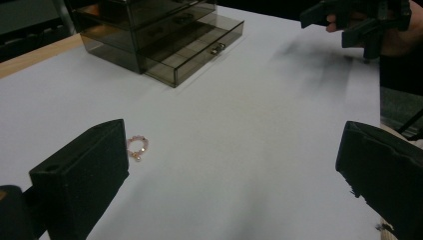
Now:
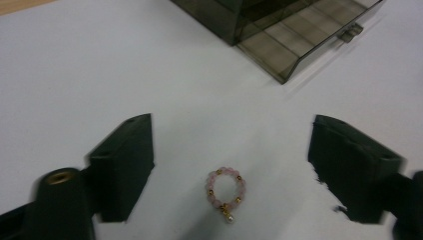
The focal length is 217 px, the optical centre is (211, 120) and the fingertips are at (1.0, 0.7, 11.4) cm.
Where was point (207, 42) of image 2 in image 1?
[124, 75]
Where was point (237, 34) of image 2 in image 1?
[142, 66]
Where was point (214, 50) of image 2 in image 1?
[130, 79]
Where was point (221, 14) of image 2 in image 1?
[128, 57]
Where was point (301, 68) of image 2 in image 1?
[187, 76]
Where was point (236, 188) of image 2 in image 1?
[143, 144]
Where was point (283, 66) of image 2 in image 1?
[171, 77]
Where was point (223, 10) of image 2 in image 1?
[128, 54]
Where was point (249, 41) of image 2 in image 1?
[153, 69]
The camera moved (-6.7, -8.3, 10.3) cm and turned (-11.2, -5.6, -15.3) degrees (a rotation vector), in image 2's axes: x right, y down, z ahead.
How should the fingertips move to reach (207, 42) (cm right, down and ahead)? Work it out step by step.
Match in image 1: (124, 75)
Lens distortion: small
Without the rotation = (124, 75) rotated by (11.2, 5.6, 15.3) degrees = (163, 11)
Parallax in x = 163 − 207 = -44 px
Pixels from centre = 163 − 211 = -48 px
Depth = (focal length × move right − pixels from centre × move ahead) / parallax = (217 × (-6.7) − (-48) × 10.3) / (-44) = (-1453.9 − (-494.4)) / (-44) = -959.5 / (-44) = 21.8 cm
Right of the camera = (x − centre x) × depth / focal length = (207 − 211) × 21.8 / 217 = -0.4 cm
Down from the camera = (y − centre y) × depth / focal length = (42 − 120) × 21.8 / 217 = -7.8 cm
Offset = (right, down, depth) − fingertips = (-0.4, -7.8, 21.8) − (1.0, 0.7, 11.4) = (-1.4, -8.5, 10.4) cm
Between the fingers? no
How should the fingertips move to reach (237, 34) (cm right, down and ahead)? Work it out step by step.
Match in image 1: (142, 66)
Lens distortion: small
Without the rotation = (142, 66) rotated by (11.2, 5.6, 15.3) degrees = (183, 5)
Parallax in x = 183 − 237 = -54 px
Pixels from centre = 183 − 211 = -28 px
Depth = (focal length × move right − pixels from centre × move ahead) / parallax = (217 × (-6.7) − (-28) × 10.3) / (-54) = (-1453.9 − (-288.4)) / (-54) = -1165.5 / (-54) = 21.6 cm
Right of the camera = (x − centre x) × depth / focal length = (237 − 211) × 21.6 / 217 = 2.6 cm
Down from the camera = (y − centre y) × depth / focal length = (34 − 120) × 21.6 / 217 = -8.6 cm
Offset = (right, down, depth) − fingertips = (2.6, -8.6, 21.6) − (1.0, 0.7, 11.4) = (1.6, -9.3, 10.2) cm
Between the fingers? no
